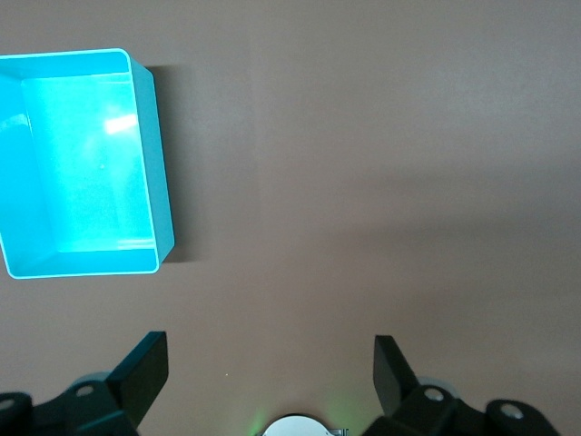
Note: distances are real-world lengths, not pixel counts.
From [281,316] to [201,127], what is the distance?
36.8 centimetres

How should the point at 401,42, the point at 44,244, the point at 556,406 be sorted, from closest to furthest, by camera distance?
the point at 401,42 → the point at 44,244 → the point at 556,406

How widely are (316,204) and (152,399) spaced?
493 mm

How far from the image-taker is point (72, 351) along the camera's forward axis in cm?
68.8

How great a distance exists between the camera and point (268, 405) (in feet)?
2.327

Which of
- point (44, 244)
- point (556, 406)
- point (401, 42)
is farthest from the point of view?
point (556, 406)

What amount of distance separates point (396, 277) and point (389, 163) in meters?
0.206

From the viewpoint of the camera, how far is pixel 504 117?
0.573m

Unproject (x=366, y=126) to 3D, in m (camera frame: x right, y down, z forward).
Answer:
(0.121, -0.157, 0.581)

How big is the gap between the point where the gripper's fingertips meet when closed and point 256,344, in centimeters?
54.5

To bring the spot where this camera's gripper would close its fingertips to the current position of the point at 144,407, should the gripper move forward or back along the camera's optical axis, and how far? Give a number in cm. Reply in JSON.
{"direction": "back", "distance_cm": 3.3}

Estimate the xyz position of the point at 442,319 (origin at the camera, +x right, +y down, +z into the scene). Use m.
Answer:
(0.280, 0.183, 0.658)

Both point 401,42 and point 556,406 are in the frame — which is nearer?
point 401,42

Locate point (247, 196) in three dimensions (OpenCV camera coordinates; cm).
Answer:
(-8.0, -4.4, 61.2)

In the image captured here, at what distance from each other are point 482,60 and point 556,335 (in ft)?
1.716

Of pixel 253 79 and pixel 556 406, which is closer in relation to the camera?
pixel 253 79

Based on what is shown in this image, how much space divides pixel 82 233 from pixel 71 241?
1.02 inches

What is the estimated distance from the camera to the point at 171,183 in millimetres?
609

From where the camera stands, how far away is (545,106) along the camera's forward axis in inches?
22.37

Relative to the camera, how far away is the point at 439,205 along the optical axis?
60.9 cm

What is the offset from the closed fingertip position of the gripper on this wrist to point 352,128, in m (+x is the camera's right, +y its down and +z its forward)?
(0.108, -0.217, 0.418)

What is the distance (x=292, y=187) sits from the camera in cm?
60.6

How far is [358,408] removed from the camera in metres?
0.707

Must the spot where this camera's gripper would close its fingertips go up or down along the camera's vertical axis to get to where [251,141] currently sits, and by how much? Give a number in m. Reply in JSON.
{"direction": "up", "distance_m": 0.197}

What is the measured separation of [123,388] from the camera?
116 millimetres

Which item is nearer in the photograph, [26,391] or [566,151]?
[566,151]

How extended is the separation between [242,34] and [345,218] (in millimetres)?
343
